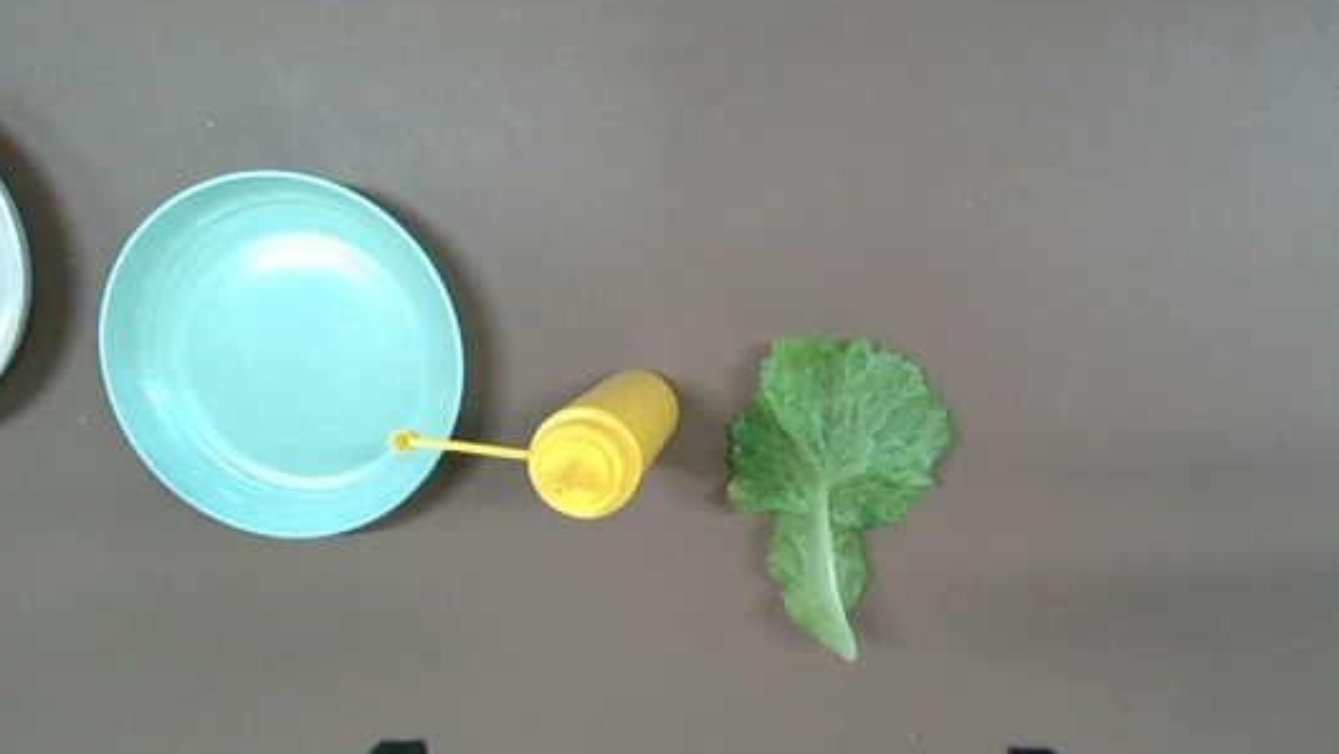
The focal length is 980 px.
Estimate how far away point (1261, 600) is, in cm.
55.7
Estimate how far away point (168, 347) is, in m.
0.538
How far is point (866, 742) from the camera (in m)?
0.577
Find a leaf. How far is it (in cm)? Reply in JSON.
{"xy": [844, 433], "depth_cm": 52.9}
